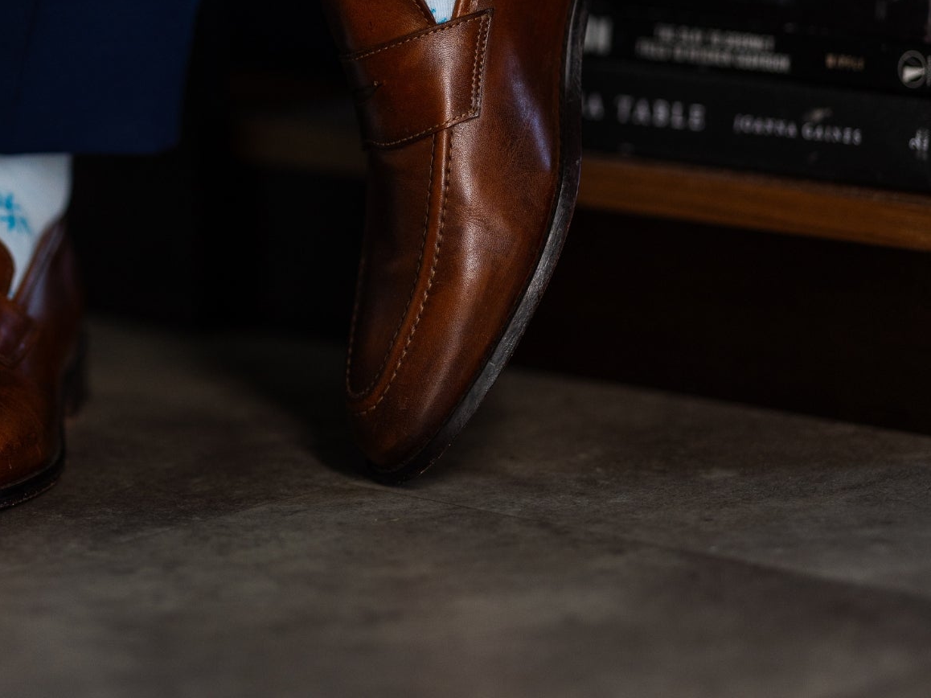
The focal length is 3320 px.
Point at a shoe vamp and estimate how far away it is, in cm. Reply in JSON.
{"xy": [393, 254], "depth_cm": 109.7}
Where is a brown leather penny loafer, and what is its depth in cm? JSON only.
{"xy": [500, 46], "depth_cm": 109.7}
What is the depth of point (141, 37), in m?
1.181
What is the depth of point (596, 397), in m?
1.232
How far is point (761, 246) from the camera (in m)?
1.212
